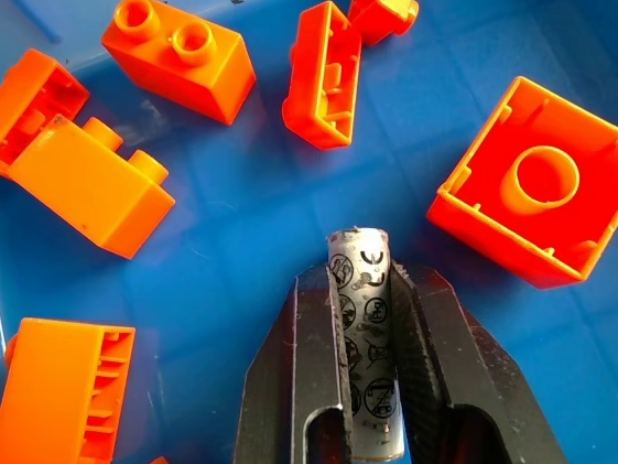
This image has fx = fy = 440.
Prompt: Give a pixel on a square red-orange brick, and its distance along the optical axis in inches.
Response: (543,184), 4 inches

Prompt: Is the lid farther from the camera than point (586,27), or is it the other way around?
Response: I can't see the lid here.

